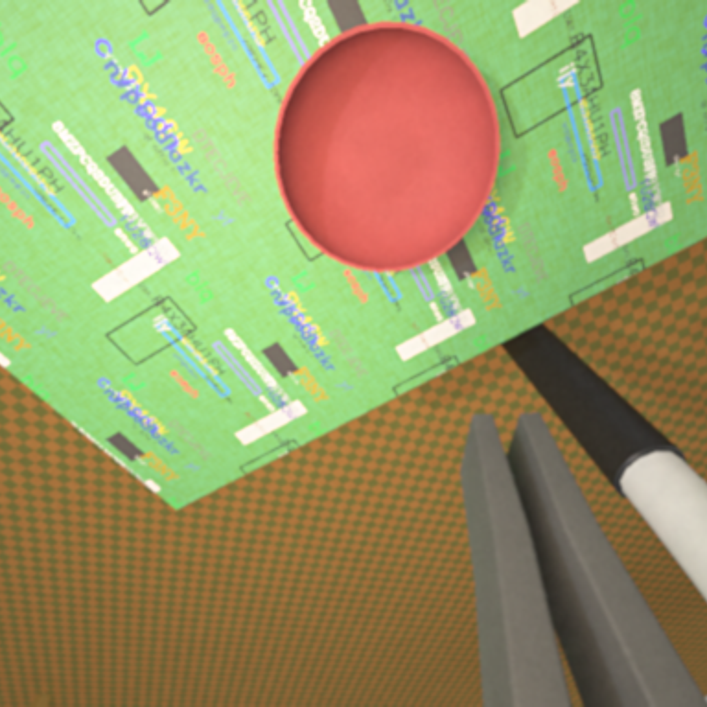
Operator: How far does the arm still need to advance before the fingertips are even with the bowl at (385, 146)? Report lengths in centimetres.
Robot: 30.1 cm
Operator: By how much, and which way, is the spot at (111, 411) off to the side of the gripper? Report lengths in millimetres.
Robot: left by 283 mm
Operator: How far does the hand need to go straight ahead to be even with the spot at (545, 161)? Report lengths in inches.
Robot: 12.2 in
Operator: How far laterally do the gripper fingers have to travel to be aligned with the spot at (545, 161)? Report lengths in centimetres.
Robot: right by 12.8 cm
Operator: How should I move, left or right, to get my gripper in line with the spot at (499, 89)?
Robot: right
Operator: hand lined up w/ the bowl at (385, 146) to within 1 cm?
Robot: no
